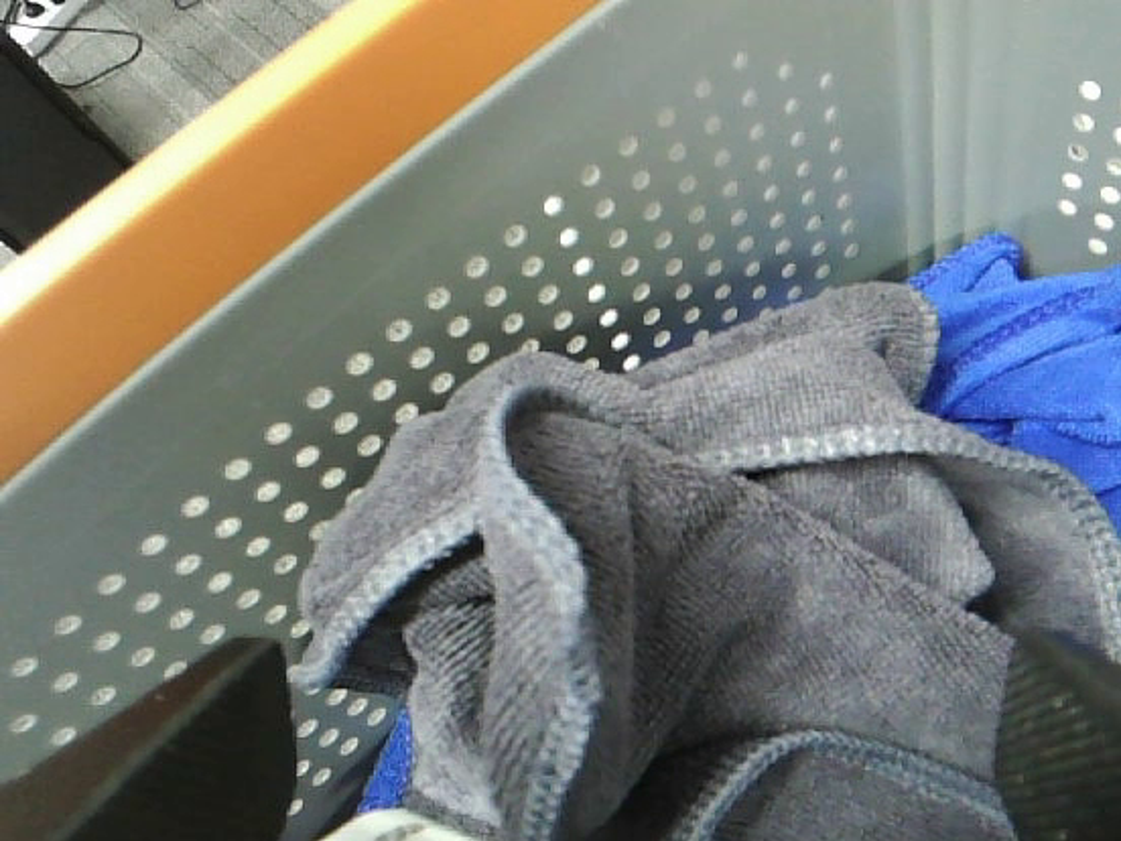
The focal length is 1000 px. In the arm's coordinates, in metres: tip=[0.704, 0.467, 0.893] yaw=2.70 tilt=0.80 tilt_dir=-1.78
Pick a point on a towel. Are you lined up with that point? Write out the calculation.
Towel: pixel (732, 612)
Spot straight below the gripper: (701, 746)
Gap right in the image ≈ 0.006 m
Gap up in the image ≈ 0.020 m
Image right, in the arm's axes = (cos(yaw), sin(yaw)) = (cos(2.70), sin(2.70)) = (-0.904, 0.427)
Image up, in the arm's axes = (-sin(yaw), cos(yaw)) = (-0.427, -0.904)
Move = gap right × image right + gap up × image up = 0.006 × (-0.904, 0.427) + 0.020 × (-0.427, -0.904) = (-0.014, -0.016) m
New position = tip + move = (0.704, 0.467) + (-0.014, -0.016) = (0.690, 0.451) m
Distance to move = √((-0.014)² + (-0.016)²) = 0.021 m
Lined up (within 0.02 m)? 0.021 ≥ 0.02, so no
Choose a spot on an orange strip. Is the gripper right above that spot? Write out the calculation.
Orange strip: pixel (267, 183)
Spot straight below the gripper: (701, 746)
Gap right in the image ≈ -0.063 m
Gap up in the image ≈ 0.085 m
Image right, in the arm's axes = (cos(yaw), sin(yaw)) = (cos(2.70), sin(2.70)) = (-0.904, 0.427)
Image up, in the arm's axes = (-sin(yaw), cos(yaw)) = (-0.427, -0.904)
Move = gap right × image right + gap up × image up = -0.063 × (-0.904, 0.427) + 0.085 × (-0.427, -0.904) = (0.021, -0.104) m
New position = tip + move = (0.704, 0.467) + (0.021, -0.104) = (0.725, 0.363) m
Distance to move = √(0.021² + (-0.104)²) = 0.106 m
Lined up (within 0.02 m)? 0.106 ≥ 0.02, so no
